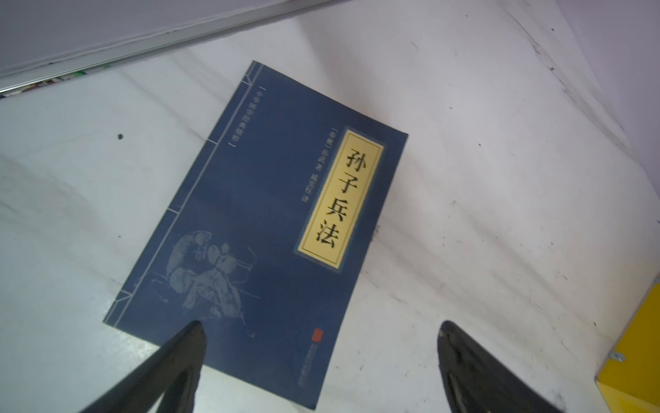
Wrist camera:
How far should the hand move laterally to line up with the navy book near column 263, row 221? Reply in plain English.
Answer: With respect to the gripper tips, the lateral displacement of the navy book near column 263, row 221 is 3.9 cm left.
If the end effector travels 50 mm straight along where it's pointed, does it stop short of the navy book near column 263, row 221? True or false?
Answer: True
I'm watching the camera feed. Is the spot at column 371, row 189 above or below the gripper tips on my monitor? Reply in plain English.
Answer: In the image, the spot at column 371, row 189 is above the gripper tips.
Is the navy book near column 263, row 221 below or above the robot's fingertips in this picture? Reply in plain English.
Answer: In the picture, the navy book near column 263, row 221 is above the robot's fingertips.
